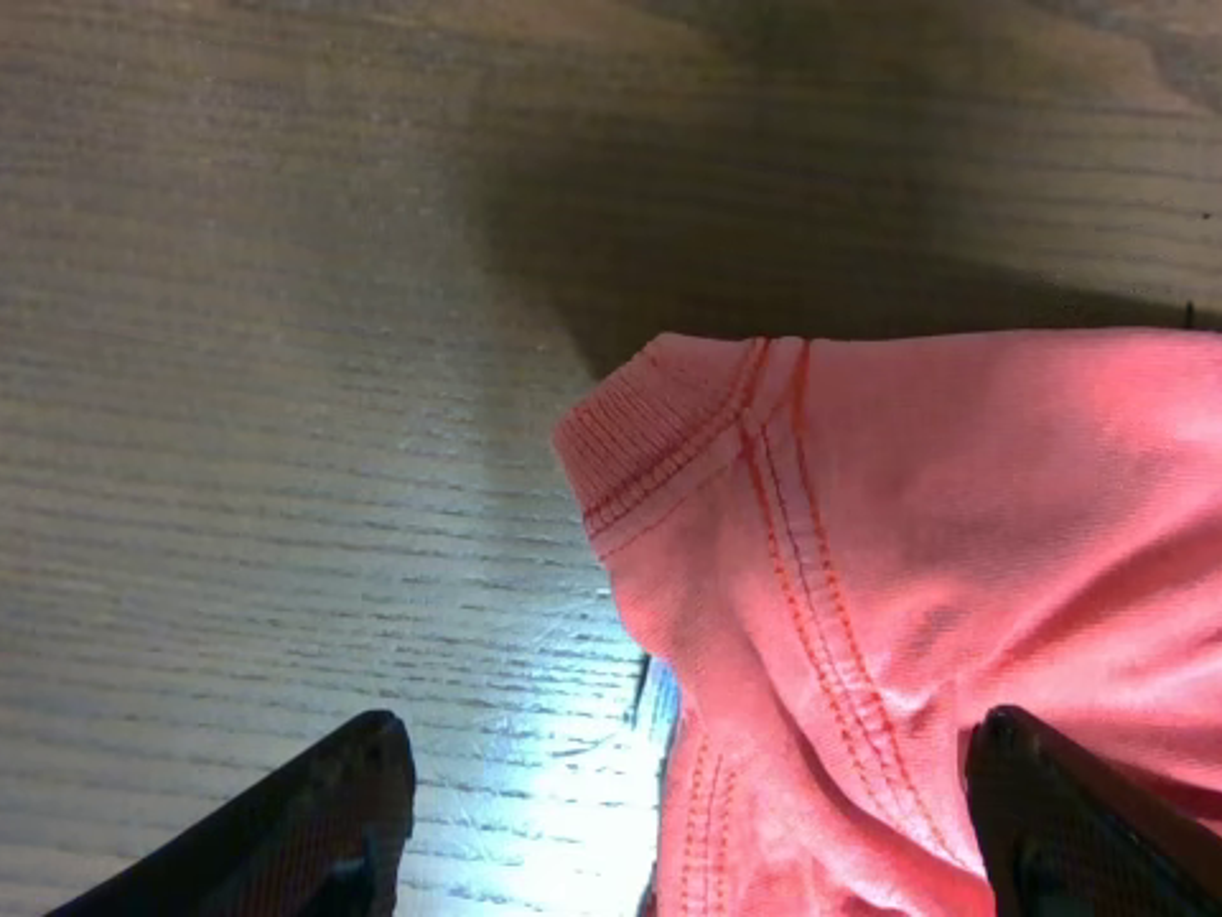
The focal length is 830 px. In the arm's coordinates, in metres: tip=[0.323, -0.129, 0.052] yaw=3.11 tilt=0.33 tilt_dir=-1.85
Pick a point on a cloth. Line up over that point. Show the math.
Cloth: at (1141, 533)
Where the gripper would land: (668, 646)
Gap right in the image: about 0.084 m
Gap up in the image: about 0.015 m
Image right, in the arm's axes = (cos(yaw), sin(yaw)) = (cos(3.11), sin(3.11)) = (-1.000, 0.032)
Image up, in the arm's axes = (-sin(yaw), cos(yaw)) = (-0.032, -1.000)
Move = gap right * image right + gap up * image up = 0.084 * (-1.000, 0.032) + 0.015 * (-0.032, -1.000) = (-0.084, -0.012) m
Target = tip + move = (0.323, -0.129) + (-0.084, -0.012) = (0.239, -0.141) m
Length of the move = sqrt((-0.084)^2 + (-0.012)^2) = 0.085 m
Lined up before moving (within 0.02 m)? 0.085 >= 0.02, so no
